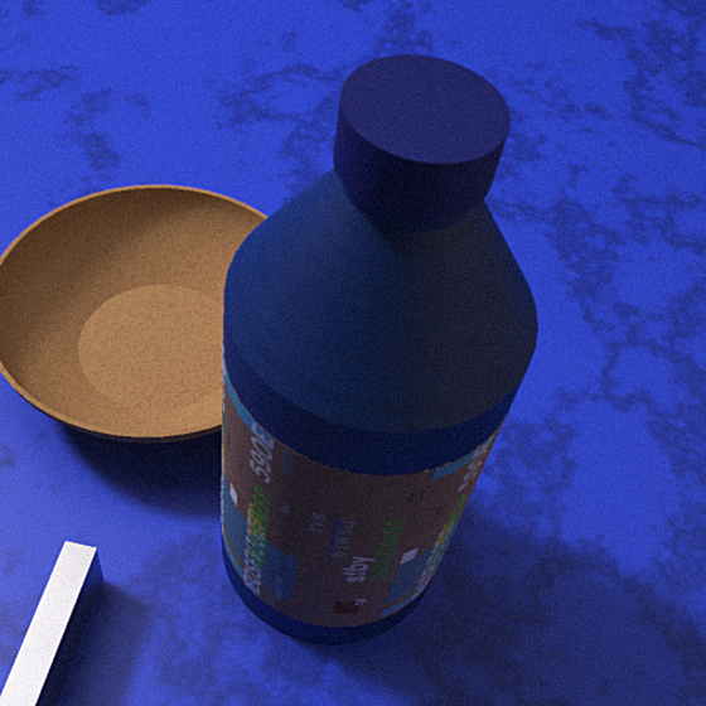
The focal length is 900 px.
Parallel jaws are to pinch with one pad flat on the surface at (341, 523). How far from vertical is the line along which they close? 90 degrees
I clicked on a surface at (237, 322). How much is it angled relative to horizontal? 57 degrees
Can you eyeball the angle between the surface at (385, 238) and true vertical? 33 degrees
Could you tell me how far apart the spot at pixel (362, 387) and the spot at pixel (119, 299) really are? 186 millimeters
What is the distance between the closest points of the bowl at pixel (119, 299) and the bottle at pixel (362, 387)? 5 millimeters
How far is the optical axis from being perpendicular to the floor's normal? 52 degrees
